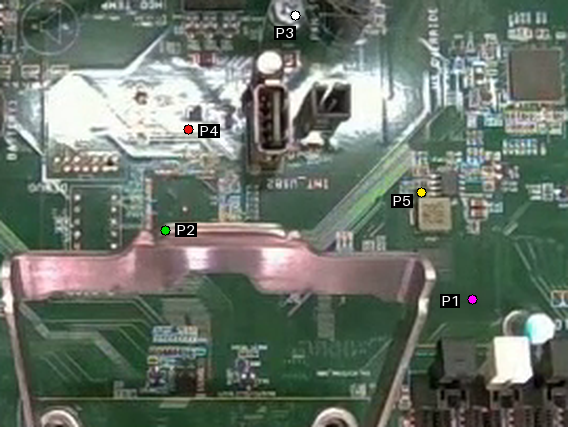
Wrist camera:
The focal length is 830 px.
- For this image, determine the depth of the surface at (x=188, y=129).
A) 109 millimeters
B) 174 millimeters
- B) 174 millimeters
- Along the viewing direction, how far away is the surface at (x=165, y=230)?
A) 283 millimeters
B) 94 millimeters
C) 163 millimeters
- C) 163 millimeters
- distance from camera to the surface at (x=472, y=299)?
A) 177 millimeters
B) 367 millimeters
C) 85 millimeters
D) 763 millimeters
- A) 177 millimeters
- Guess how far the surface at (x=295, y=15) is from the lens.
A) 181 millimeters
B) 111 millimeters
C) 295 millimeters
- A) 181 millimeters
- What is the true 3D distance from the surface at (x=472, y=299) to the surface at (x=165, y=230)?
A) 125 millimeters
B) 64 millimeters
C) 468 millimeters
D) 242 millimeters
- B) 64 millimeters
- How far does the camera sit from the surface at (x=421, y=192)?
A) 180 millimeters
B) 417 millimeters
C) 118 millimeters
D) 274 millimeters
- A) 180 millimeters
